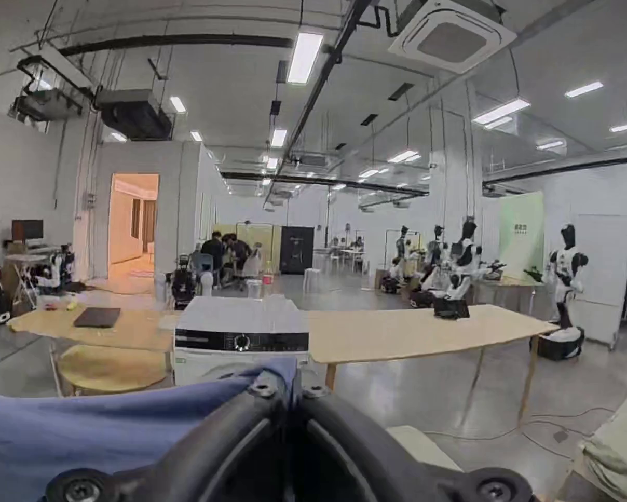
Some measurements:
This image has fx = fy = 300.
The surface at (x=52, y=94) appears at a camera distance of 310.0 cm.
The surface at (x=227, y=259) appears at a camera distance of 533.6 cm.
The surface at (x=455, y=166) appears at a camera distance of 596.7 cm.
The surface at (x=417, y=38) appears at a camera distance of 234.7 cm.
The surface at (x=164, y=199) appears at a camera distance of 548.9 cm.
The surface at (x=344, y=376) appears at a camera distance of 265.7 cm.
